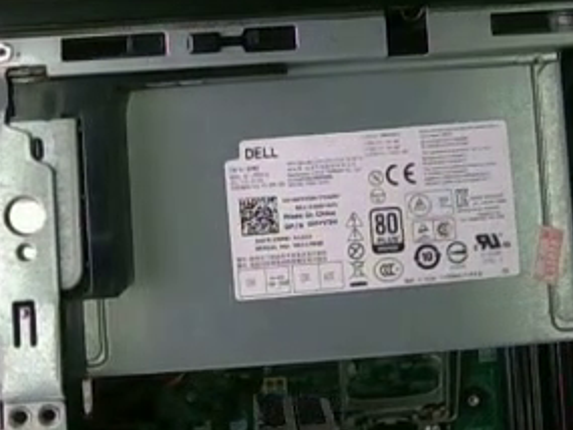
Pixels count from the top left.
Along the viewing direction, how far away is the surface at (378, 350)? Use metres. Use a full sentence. The surface at (378, 350) sits 0.220 m from the camera.
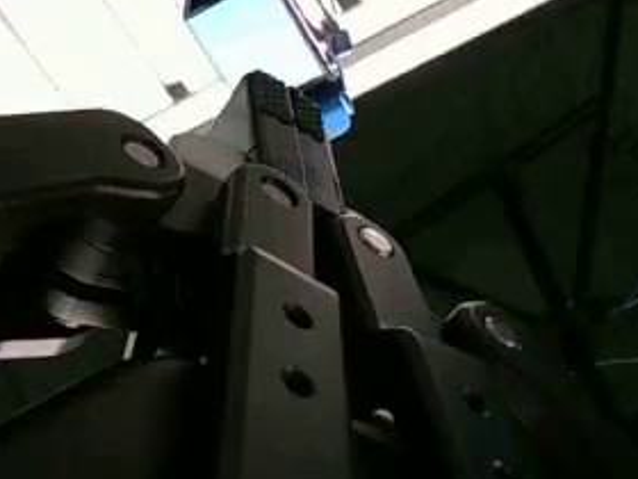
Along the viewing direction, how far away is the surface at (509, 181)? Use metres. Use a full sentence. The surface at (509, 181) sits 1.403 m from the camera.
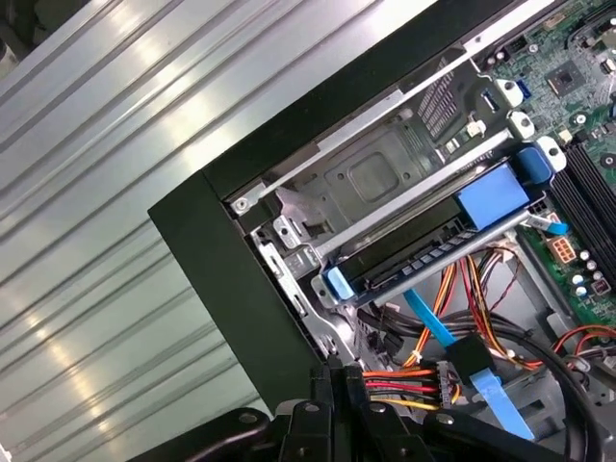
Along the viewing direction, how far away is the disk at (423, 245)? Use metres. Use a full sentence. The disk at (423, 245) sits 0.186 m from the camera.
